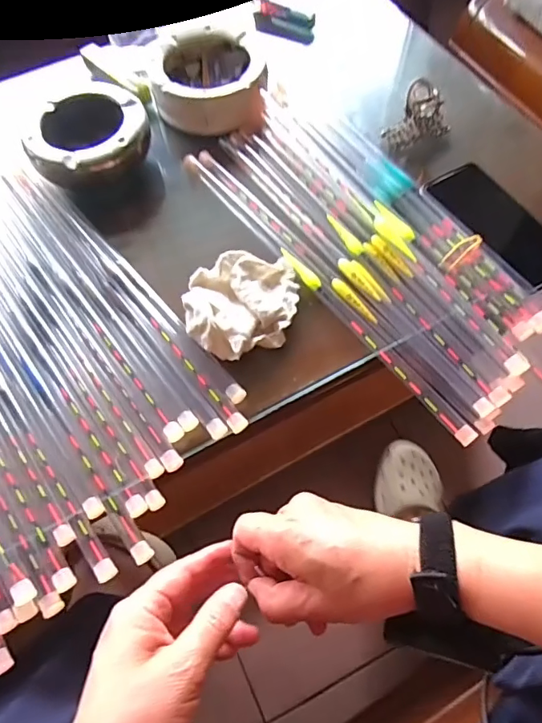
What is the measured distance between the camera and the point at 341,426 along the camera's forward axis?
779mm

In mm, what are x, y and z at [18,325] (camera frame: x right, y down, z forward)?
(-243, -34, 481)

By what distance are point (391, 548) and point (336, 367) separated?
0.202 meters

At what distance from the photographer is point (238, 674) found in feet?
2.415

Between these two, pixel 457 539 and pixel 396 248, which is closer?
pixel 457 539

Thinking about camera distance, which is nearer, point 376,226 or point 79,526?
point 79,526

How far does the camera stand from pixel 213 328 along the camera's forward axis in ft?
1.464

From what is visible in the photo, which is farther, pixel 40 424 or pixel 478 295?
pixel 478 295

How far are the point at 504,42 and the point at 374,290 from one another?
0.822 meters

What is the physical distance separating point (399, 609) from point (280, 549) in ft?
0.250

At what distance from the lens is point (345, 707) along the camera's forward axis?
29.40 inches

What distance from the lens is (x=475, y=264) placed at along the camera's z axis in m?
0.492

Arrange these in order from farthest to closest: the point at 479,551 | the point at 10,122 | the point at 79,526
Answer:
1. the point at 10,122
2. the point at 79,526
3. the point at 479,551

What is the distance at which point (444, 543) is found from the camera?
0.297 m

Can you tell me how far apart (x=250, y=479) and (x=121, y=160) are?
1.499 ft

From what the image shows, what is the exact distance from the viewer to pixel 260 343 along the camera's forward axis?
0.465m

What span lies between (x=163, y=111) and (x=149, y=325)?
29.6cm

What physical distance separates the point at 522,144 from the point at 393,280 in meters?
0.270

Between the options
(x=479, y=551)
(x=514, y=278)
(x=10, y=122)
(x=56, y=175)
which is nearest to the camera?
(x=479, y=551)

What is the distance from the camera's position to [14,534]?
0.399 metres

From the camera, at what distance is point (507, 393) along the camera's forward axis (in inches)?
16.99

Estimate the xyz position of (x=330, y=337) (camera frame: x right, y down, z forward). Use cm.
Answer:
(5.8, -2.3, 48.3)

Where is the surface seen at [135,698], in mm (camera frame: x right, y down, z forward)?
(-69, 173, 256)
